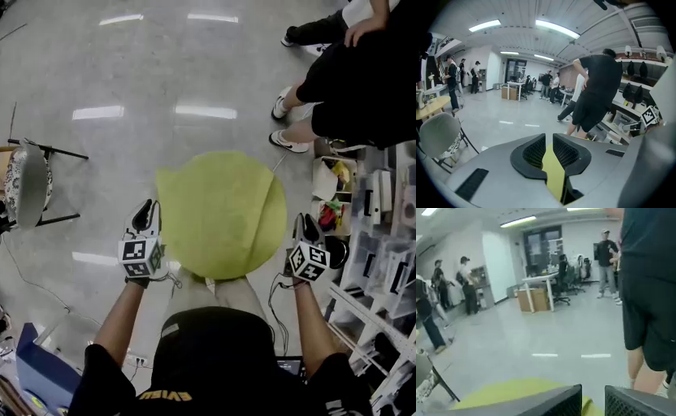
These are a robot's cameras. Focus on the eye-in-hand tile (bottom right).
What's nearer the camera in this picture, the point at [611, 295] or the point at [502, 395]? the point at [502, 395]
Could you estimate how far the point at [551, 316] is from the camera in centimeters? 266 cm
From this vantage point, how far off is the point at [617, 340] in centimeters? 148 cm
